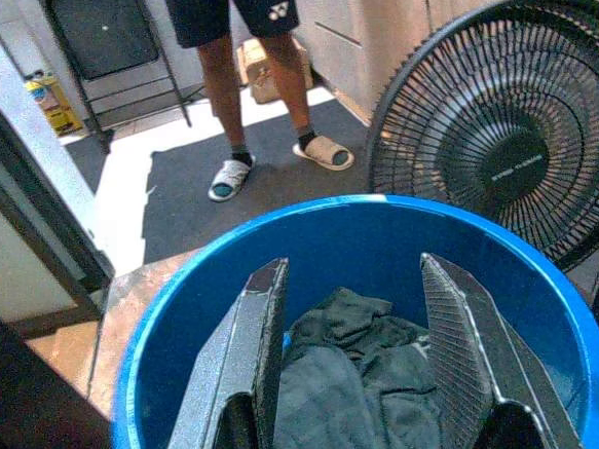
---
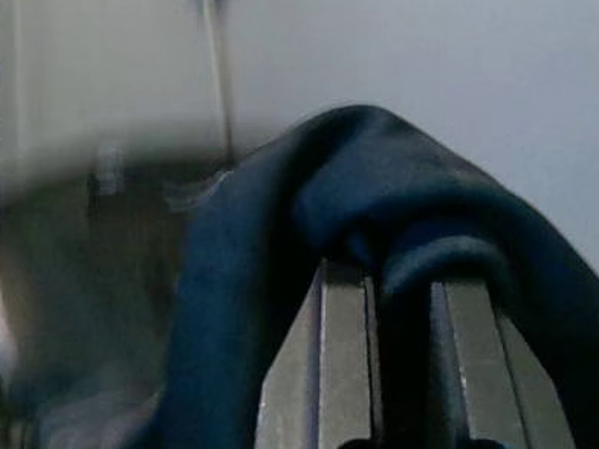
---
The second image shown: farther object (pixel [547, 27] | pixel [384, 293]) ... pixel [547, 27]
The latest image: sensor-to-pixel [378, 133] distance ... 11.2 cm
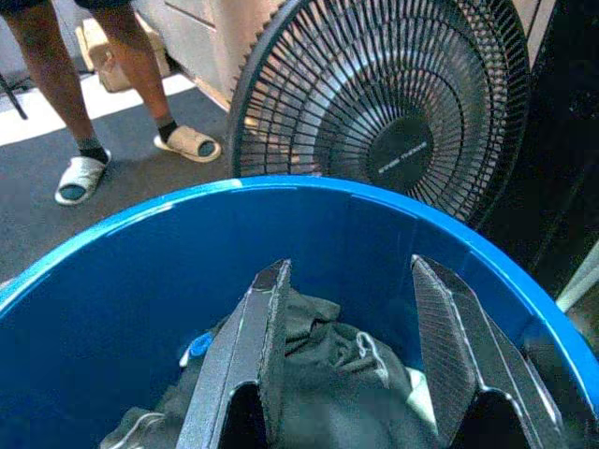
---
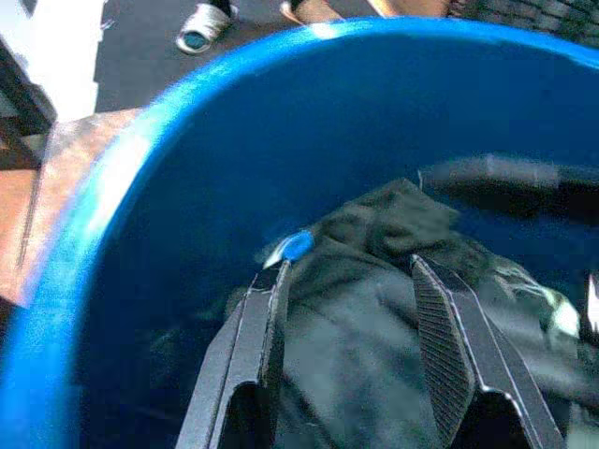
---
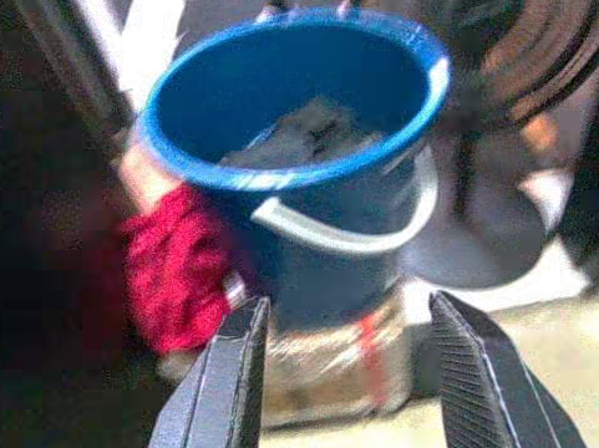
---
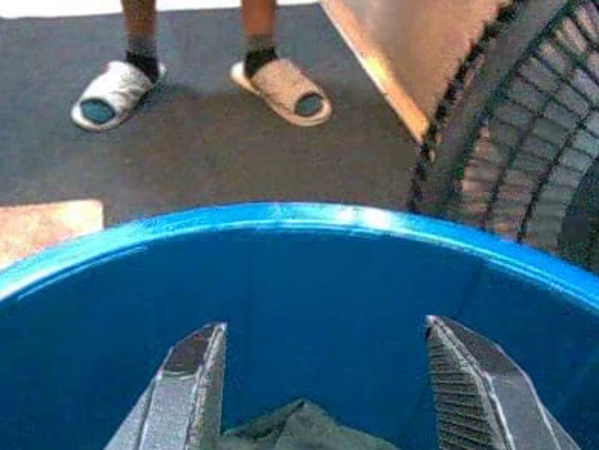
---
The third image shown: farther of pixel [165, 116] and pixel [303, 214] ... pixel [165, 116]
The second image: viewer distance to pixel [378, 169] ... 9.9 cm
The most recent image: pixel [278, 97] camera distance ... 124.3 cm
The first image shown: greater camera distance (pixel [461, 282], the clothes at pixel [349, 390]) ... the clothes at pixel [349, 390]
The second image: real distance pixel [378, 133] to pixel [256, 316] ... 4.0 cm
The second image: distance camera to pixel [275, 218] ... 10.4 cm
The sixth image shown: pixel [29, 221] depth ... 97.7 cm
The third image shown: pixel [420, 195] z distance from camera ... 42.7 cm
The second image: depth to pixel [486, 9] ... 45.3 cm
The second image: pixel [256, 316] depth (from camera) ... 10.1 cm
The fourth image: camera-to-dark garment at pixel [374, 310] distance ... 21.4 cm
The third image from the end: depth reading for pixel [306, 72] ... 19.5 cm
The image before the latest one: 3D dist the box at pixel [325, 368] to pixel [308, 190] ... 32.8 cm
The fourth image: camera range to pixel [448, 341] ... 8.0 cm
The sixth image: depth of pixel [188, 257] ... 23.2 cm
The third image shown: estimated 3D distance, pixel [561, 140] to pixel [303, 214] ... 34.7 cm
